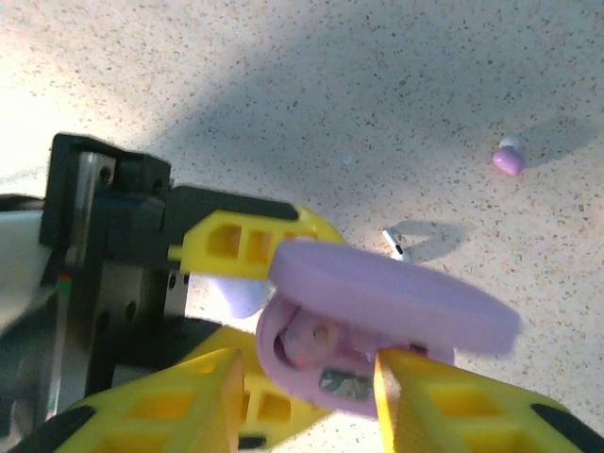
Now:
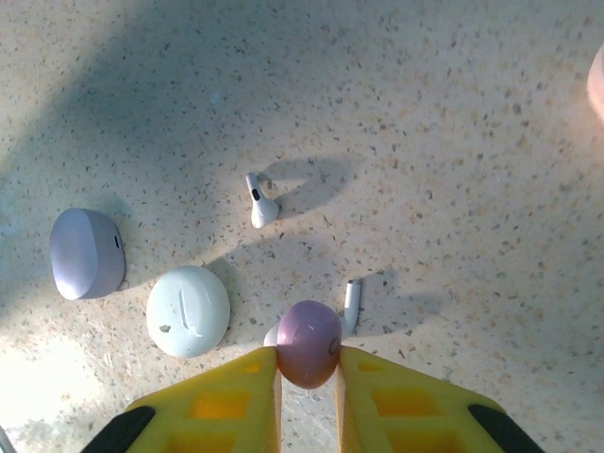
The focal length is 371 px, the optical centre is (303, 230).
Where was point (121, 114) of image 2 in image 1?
[249, 157]
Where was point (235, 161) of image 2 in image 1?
[368, 215]
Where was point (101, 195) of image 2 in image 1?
hidden
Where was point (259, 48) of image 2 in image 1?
[387, 125]
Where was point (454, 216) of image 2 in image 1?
[535, 273]
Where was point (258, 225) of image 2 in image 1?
hidden
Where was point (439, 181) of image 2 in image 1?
[527, 249]
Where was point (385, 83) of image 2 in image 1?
[492, 174]
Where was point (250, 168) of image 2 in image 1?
[382, 222]
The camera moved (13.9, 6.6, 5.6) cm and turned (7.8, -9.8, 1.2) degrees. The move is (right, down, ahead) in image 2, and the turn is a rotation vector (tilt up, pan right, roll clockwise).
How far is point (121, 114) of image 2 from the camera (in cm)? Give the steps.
In image 1: (249, 157)
Lens distortion: small
Without the rotation = (249, 157) rotated by (-7.8, 9.8, -1.2) degrees = (312, 209)
Parallax in x = 312 - 121 = 191 px
Pixels from centre = 312 - 303 = 9 px
Depth = (focal length * move right - pixels from centre * move ahead) / parallax = (371 * 13.9 - 9 * 5.6) / 191 = (5156.9 - 50.4) / 191 = 5106.5 / 191 = 26.7 cm
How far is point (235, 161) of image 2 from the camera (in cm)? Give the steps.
In image 1: (368, 215)
Lens distortion: small
Without the rotation = (368, 215) rotated by (-7.8, 9.8, -1.2) degrees = (437, 264)
Parallax in x = 437 - 235 = 202 px
Pixels from centre = 437 - 303 = 134 px
Depth = (focal length * move right - pixels from centre * move ahead) / parallax = (371 * 13.9 - 134 * 5.6) / 202 = (5156.9 - 750.4) / 202 = 4406.5 / 202 = 21.8 cm
